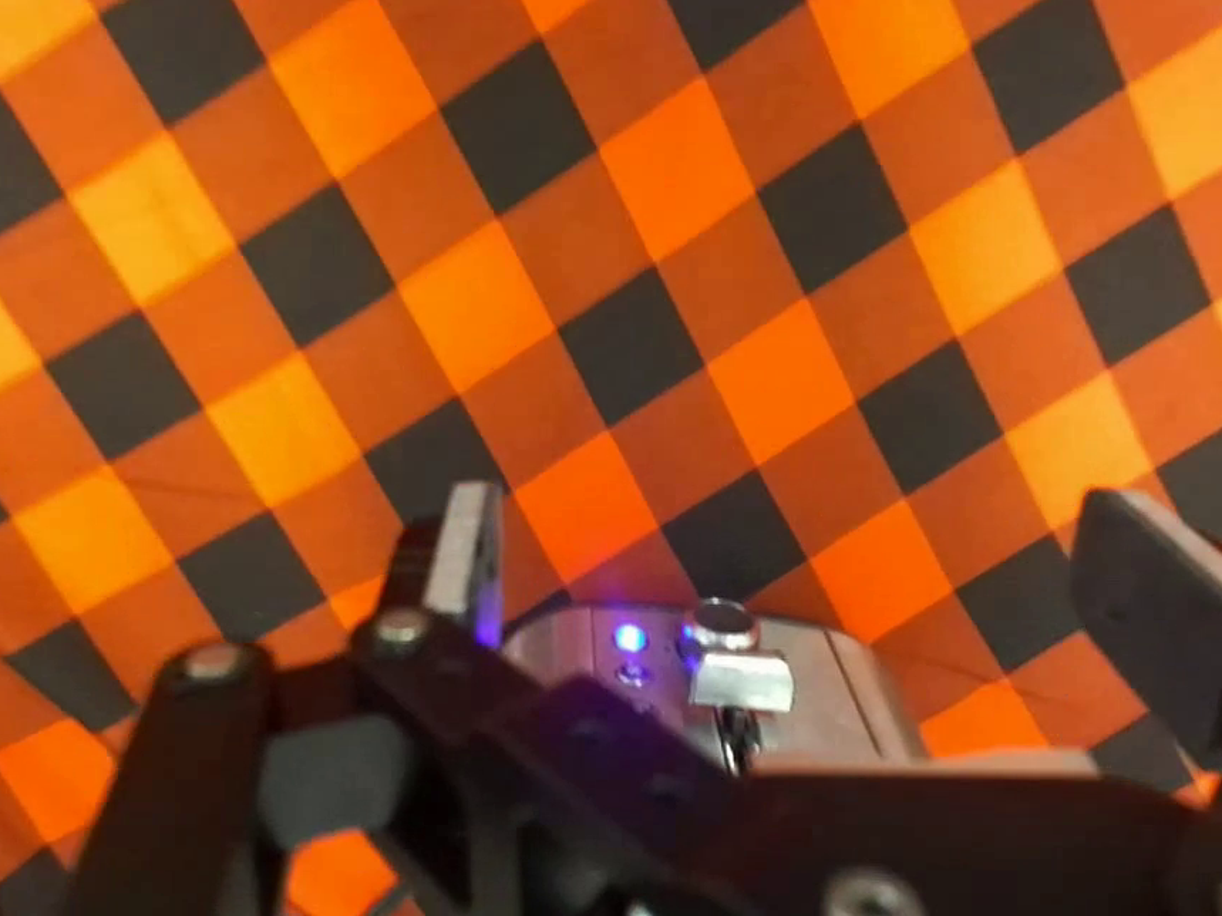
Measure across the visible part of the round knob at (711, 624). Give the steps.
Real size ≈ 2.3 cm
Edge pixels: (686, 624), (757, 624)
Size in pixels = 757 - 686 = 71 px
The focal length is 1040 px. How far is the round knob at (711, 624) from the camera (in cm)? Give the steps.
Depth = focal length × real size / size in pixels = 1040 × 2.3 / 71 = 33.7 cm
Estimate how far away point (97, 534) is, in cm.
37.7
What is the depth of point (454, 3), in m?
0.34
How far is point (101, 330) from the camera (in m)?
0.36
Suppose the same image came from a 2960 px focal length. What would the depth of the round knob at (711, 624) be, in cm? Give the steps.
Depth = focal length × real size / size in pixels = 2960 × 2.3 / 71 = 95.9 cm
